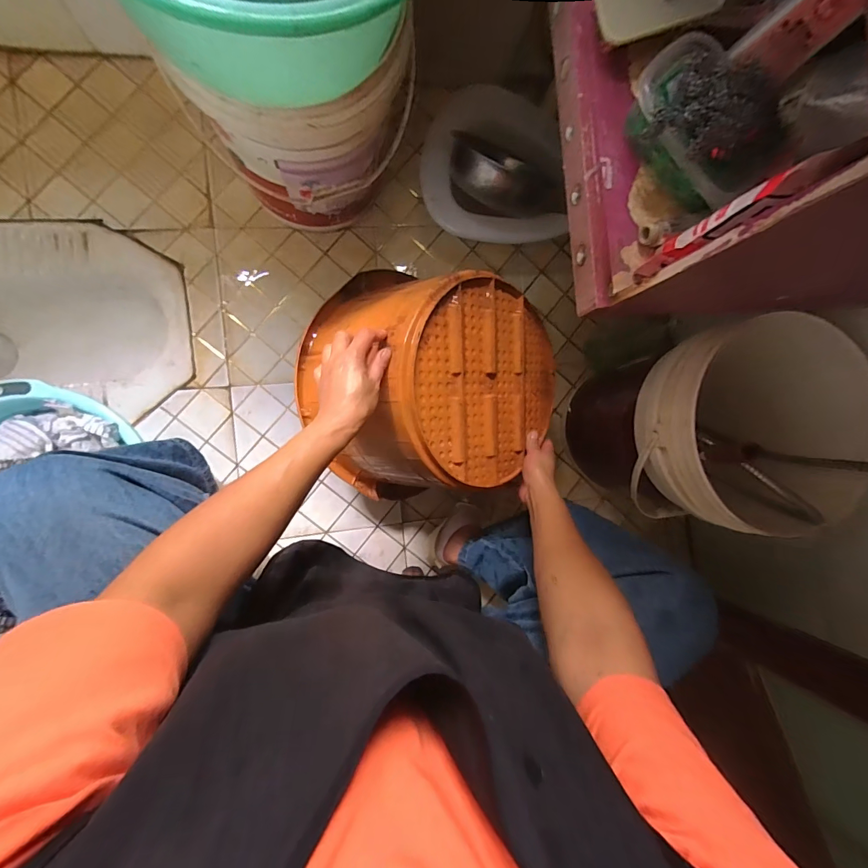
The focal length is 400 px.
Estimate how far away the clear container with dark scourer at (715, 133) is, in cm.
39.8
